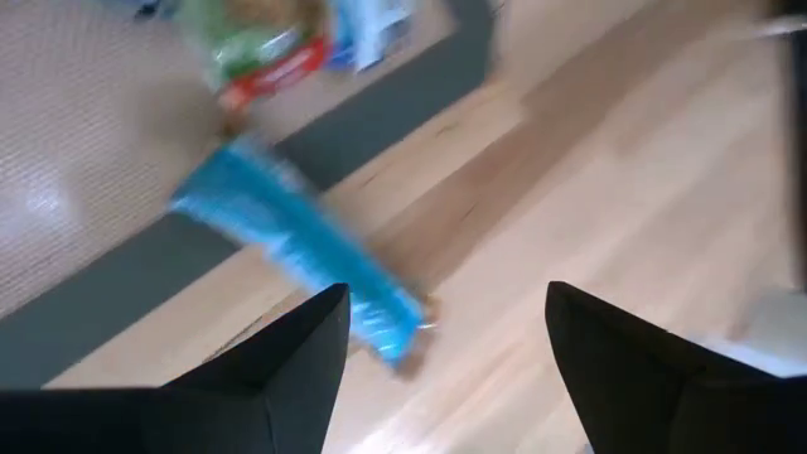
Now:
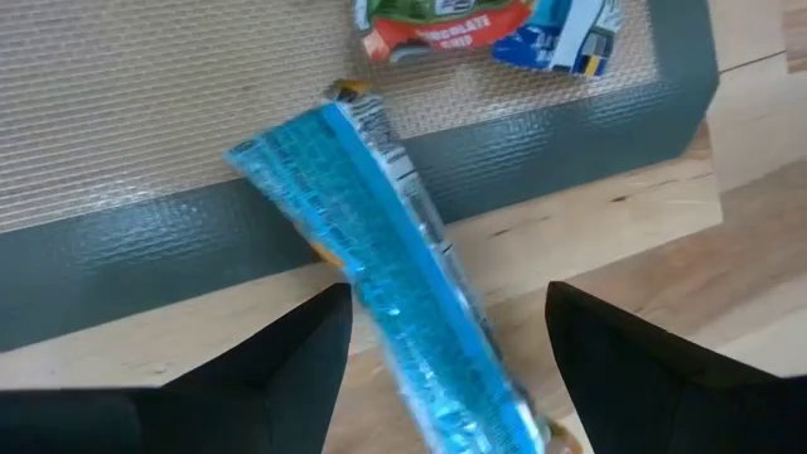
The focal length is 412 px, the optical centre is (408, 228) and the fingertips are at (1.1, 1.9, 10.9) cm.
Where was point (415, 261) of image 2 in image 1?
[312, 229]
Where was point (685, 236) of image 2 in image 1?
[497, 139]
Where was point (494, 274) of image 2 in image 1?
[368, 212]
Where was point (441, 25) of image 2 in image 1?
[272, 68]
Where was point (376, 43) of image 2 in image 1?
[234, 97]
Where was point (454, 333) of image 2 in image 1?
[351, 262]
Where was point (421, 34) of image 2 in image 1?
[262, 80]
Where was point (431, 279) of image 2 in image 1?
[327, 235]
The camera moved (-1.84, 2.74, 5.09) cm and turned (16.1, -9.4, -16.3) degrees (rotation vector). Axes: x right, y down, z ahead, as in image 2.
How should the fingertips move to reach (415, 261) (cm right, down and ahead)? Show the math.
Same point in image 1: (312, 229)
Lens distortion: small
Without the rotation = (312, 229) rotated by (-16.1, 9.4, 16.3) degrees = (366, 327)
Shift in y = 327 - 261 = 66 px
Pixels from centre = 327 - 228 = 99 px
Depth = (focal length * move down - pixels from centre * move ahead) / shift = (412 * 2.74 - 99 * 5.09) / 66 = (1128.88 - 503.91) / 66 = 624.97 / 66 = 9.5 cm
Right of the camera = (x - centre x) * depth / focal length = (415 - 408) * 9.5 / 412 = 0.2 cm
Down from the camera = (y - centre y) * depth / focal length = (261 - 228) * 9.5 / 412 = 0.8 cm
From the fingertips = (right, down, depth) - fingertips = (0.2, 0.8, 9.5) - (1.1, 1.9, 10.9) = (-0.9, -1.1, -1.4) cm
Between the fingers? maybe
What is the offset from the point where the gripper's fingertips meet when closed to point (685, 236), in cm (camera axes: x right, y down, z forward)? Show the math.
Same point in image 1: (497, 139)
Lens distortion: small
Without the rotation = (497, 139) rotated by (-16.1, 9.4, 16.3) degrees = (575, 293)
Shift in x = 575 - 685 = -110 px
Pixels from centre = 575 - 408 = 167 px
Depth = (focal length * move right - pixels from centre * move ahead) / shift = (412 * (-1.84) - 167 * 5.09) / (-110) = (-758.08 - 850.03) / (-110) = -1608.11 / (-110) = 14.6 cm
Right of the camera = (x - centre x) * depth / focal length = (685 - 408) * 14.6 / 412 = 9.8 cm
Down from the camera = (y - centre y) * depth / focal length = (236 - 228) * 14.6 / 412 = 0.3 cm
From the fingertips = (right, down, depth) - fingertips = (9.8, 0.3, 14.6) - (1.1, 1.9, 10.9) = (8.7, -1.6, 3.7) cm
Between the fingers? no
